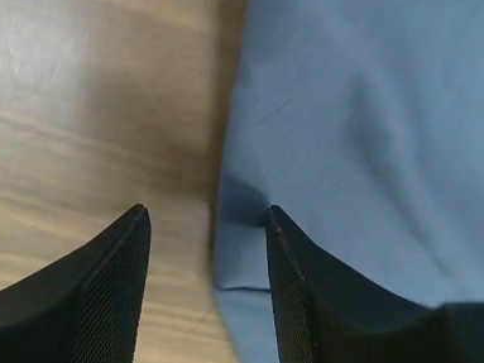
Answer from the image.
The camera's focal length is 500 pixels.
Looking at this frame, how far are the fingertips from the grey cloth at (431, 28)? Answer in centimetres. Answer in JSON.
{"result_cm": 8.5}
